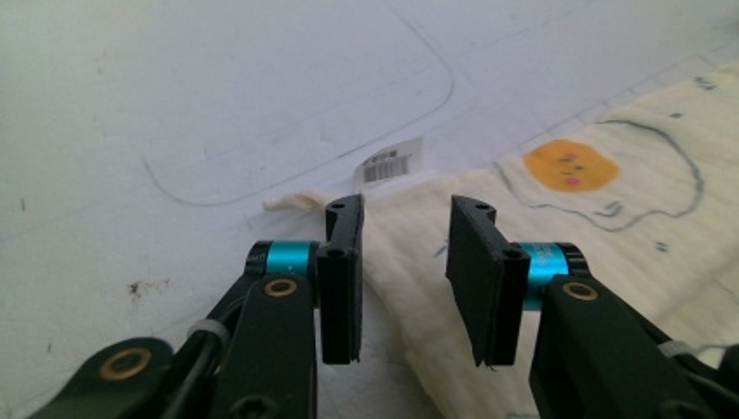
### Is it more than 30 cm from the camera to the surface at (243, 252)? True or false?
False

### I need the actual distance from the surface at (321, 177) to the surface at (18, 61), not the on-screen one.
15.1 cm

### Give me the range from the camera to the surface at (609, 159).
16.5 cm

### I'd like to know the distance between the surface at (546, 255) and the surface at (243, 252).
9.8 cm

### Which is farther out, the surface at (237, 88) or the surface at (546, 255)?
The surface at (237, 88)

